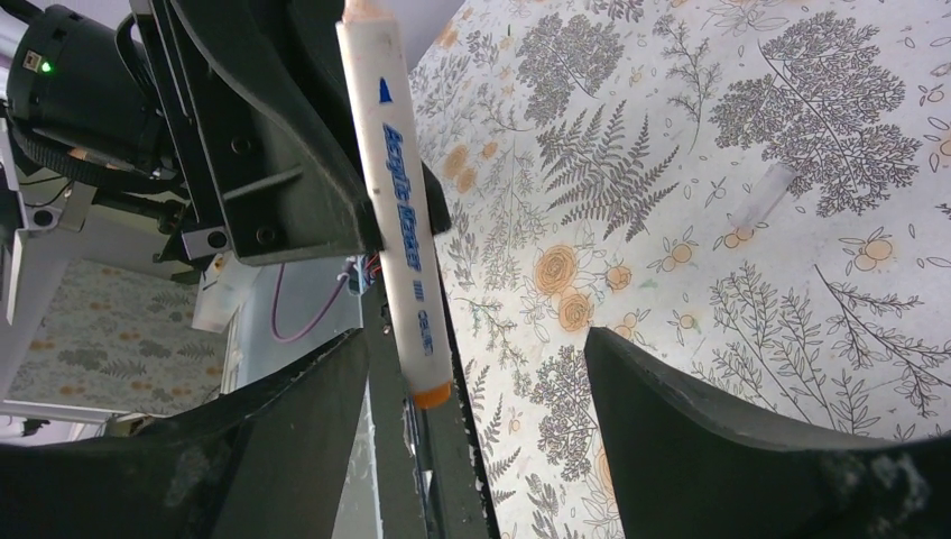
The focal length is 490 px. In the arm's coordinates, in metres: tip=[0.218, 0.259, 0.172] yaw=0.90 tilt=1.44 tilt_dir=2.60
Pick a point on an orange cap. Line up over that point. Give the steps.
Orange cap: pixel (427, 399)
Where the gripper would land: (711, 419)
Gap right in the image ~ 0.004 m
Gap up in the image ~ -0.025 m (measured in the arm's xy plane; from this camera angle, the point appears above the landing spot)
Image right, in the arm's axes = (cos(yaw), sin(yaw)) = (cos(0.90), sin(0.90)) = (0.622, 0.783)
Image up, in the arm's axes = (-sin(yaw), cos(yaw)) = (-0.783, 0.622)
Move = gap right * image right + gap up * image up = 0.004 * (0.622, 0.783) + (-0.025) * (-0.783, 0.622) = (0.022, -0.012) m
Target = tip + move = (0.218, 0.259) + (0.022, -0.012) = (0.240, 0.247) m
Length of the move = sqrt(0.022**2 + (-0.012)**2) = 0.025 m
Lined up before the move (within 0.02 m)? 0.025 >= 0.02, so no
